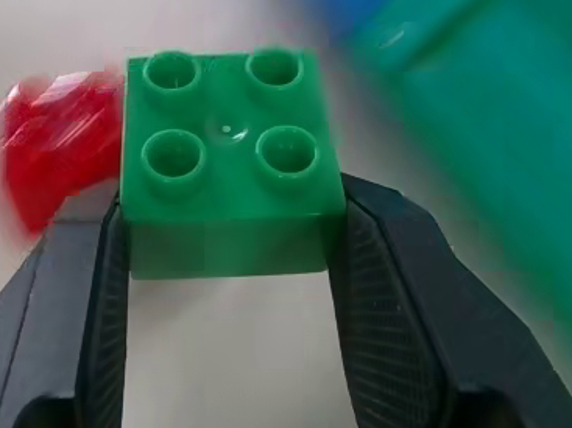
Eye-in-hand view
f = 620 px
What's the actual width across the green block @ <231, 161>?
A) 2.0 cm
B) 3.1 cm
B

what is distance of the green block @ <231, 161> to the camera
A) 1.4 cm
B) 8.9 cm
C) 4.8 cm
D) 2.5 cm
B

